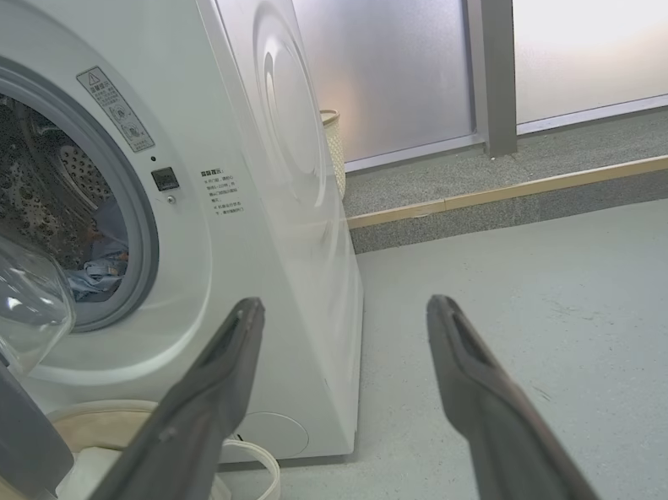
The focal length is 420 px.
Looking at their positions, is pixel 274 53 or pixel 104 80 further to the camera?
pixel 274 53

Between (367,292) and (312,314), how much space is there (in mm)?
524

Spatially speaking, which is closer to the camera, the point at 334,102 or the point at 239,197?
the point at 239,197

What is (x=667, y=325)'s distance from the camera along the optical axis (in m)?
0.73

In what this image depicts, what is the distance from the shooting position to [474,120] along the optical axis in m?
1.34

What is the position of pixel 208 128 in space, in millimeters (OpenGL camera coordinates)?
(-119, 115, -394)

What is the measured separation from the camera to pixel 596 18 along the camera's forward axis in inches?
45.22

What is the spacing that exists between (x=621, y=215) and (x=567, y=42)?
53.9cm

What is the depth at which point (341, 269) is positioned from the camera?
0.76m

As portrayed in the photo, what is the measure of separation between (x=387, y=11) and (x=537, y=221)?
738 millimetres

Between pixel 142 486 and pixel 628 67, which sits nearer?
pixel 142 486

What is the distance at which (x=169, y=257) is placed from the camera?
19.42 inches

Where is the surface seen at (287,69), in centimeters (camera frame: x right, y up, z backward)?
(-6.5, 25.1, -57.6)

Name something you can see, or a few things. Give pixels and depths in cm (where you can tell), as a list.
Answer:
- clothes (99, 271): 59.1 cm
- woven bin (334, 150)
- steel drum (18, 174)
- raised ledge (609, 174): 106.9 cm

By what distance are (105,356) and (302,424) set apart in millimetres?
293

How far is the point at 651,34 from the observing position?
115.4 cm

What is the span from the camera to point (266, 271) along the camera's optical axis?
0.47m

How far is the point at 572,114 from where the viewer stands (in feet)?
4.26
